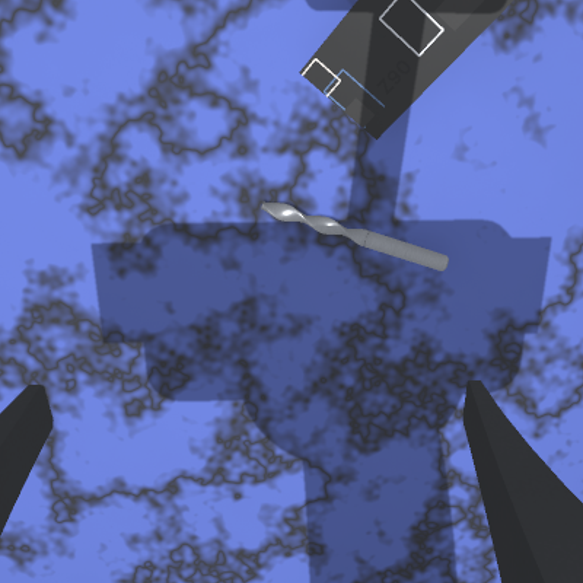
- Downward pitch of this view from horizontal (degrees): 69°
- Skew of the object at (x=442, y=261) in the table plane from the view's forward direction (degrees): 74°
